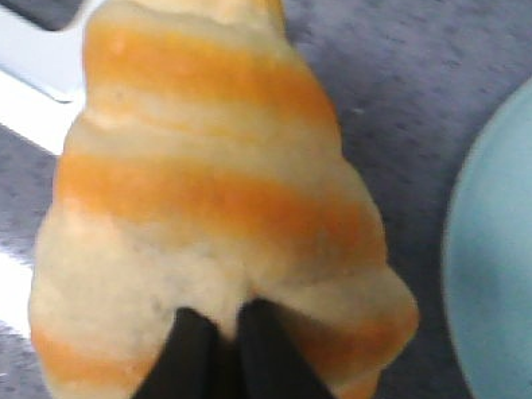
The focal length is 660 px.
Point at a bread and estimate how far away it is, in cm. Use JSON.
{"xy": [208, 193], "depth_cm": 11.3}
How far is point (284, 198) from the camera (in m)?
0.116
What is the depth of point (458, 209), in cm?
27.9
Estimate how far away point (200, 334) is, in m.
0.100
